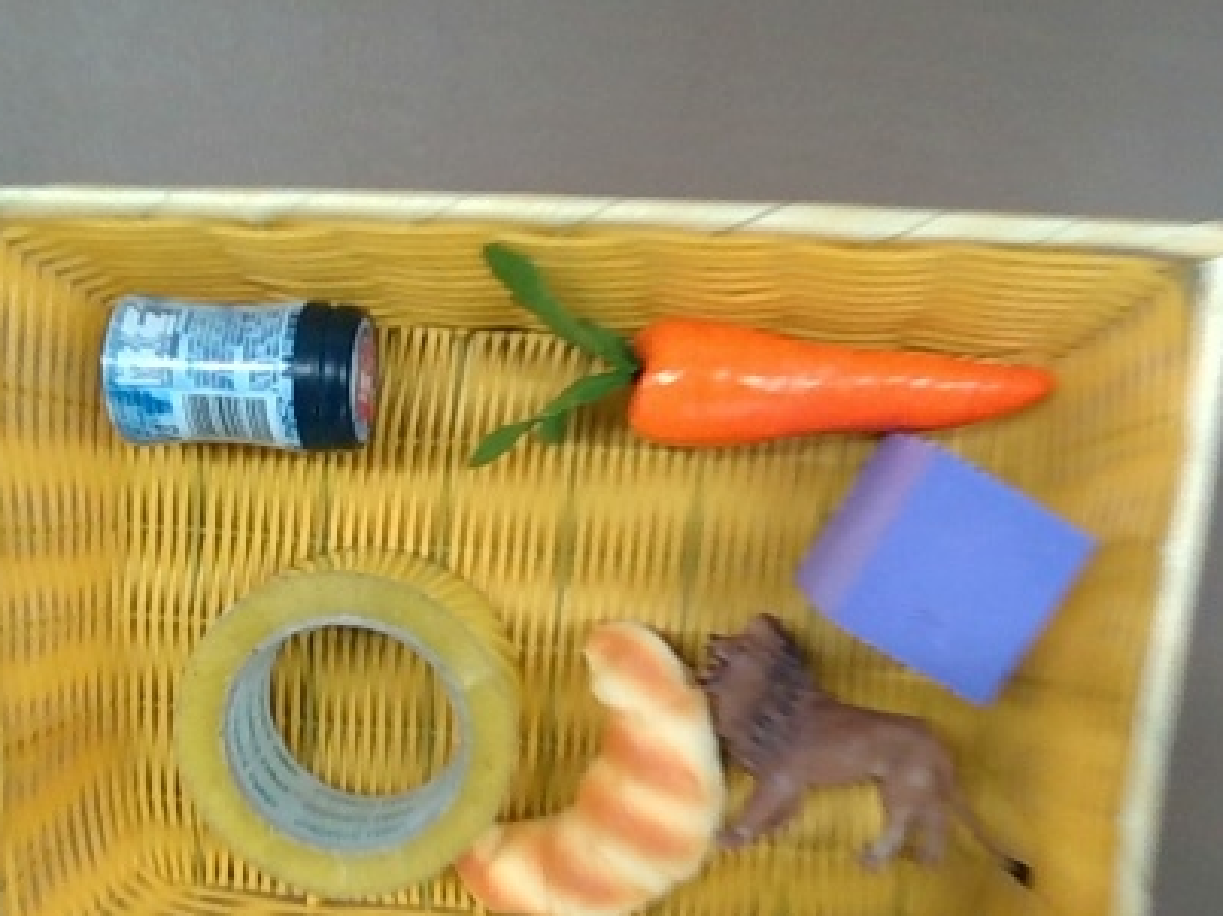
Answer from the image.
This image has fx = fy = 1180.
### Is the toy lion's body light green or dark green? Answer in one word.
Brown

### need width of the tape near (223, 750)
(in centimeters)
11.2 centimeters

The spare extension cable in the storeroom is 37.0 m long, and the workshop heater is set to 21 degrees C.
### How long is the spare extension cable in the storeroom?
37.0 m

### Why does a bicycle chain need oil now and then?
Oil reduces friction and wear between the links and helps keep rust away.

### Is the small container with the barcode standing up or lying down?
It is lying on its side with its cap on.

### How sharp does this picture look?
It looks a bit soft and blurry, with fine details like small print hard to read.

